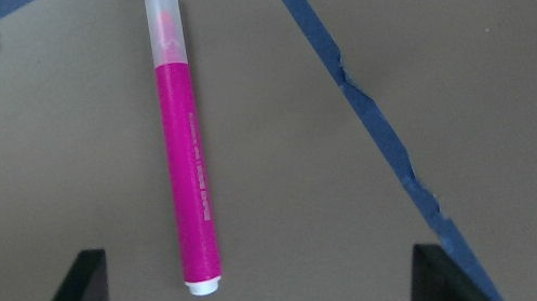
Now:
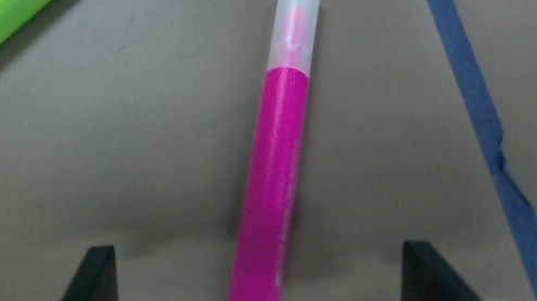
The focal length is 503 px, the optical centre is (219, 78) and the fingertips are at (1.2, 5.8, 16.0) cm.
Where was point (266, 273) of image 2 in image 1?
[196, 214]
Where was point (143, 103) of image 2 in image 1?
[71, 124]
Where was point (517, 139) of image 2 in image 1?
[350, 53]
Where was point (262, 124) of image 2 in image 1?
[163, 113]
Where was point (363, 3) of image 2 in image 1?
out of view
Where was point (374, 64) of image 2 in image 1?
[234, 33]
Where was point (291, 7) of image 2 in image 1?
[156, 12]
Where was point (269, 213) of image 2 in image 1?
[186, 174]
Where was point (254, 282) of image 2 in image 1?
[190, 223]
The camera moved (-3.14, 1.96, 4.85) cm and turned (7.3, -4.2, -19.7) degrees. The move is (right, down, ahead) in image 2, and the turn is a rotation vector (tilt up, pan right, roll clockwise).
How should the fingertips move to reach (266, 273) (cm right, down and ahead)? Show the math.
In image 1: (196, 214)
Lens distortion: small
With the camera's turn undone = (196, 214) rotated by (-7.3, 4.2, 19.7) degrees = (175, 273)
Shift in x = 175 - 266 = -91 px
Pixels from centre = 175 - 219 = -44 px
Depth = (focal length · move right - pixels from centre · move ahead) / shift = (503 · (-3.14) - (-44) · 4.85) / (-91) = (-1579.42 - (-213.4)) / (-91) = -1366.02 / (-91) = 15.0 cm
Right of the camera = (x - centre x) · depth / focal length = (266 - 219) · 15.0 / 503 = 1.4 cm
Down from the camera = (y - centre y) · depth / focal length = (273 - 78) · 15.0 / 503 = 5.8 cm
From the fingertips = (right, down, depth) - fingertips = (1.4, 5.8, 15.0) - (1.2, 5.8, 16.0) = (0.2, 0.0, -1.0) cm
Between the fingers? yes
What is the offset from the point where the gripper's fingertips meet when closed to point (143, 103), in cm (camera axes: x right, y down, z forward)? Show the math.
In image 1: (71, 124)
Lens distortion: small
With the camera's turn undone = (71, 124) rotated by (-7.3, 4.2, 19.7) degrees = (90, 140)
Shift in x = 90 - 143 = -53 px
Pixels from centre = 90 - 219 = -129 px
Depth = (focal length · move right - pixels from centre · move ahead) / shift = (503 · (-3.14) - (-129) · 4.85) / (-53) = (-1579.42 - (-625.65)) / (-53) = -953.77 / (-53) = 18.0 cm
Right of the camera = (x - centre x) · depth / focal length = (143 - 219) · 18.0 / 503 = -2.7 cm
Down from the camera = (y - centre y) · depth / focal length = (103 - 78) · 18.0 / 503 = 0.9 cm
From the fingertips = (right, down, depth) - fingertips = (-2.7, 0.9, 18.0) - (1.2, 5.8, 16.0) = (-3.9, -4.9, 2.0) cm
Between the fingers? no
